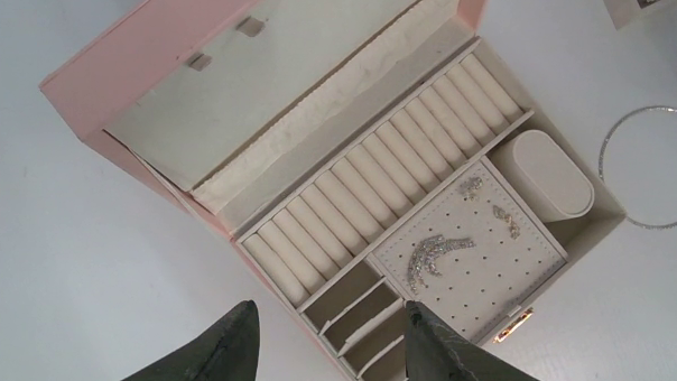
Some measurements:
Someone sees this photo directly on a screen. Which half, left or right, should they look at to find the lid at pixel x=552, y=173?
right

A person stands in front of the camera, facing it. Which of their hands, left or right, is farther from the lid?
right

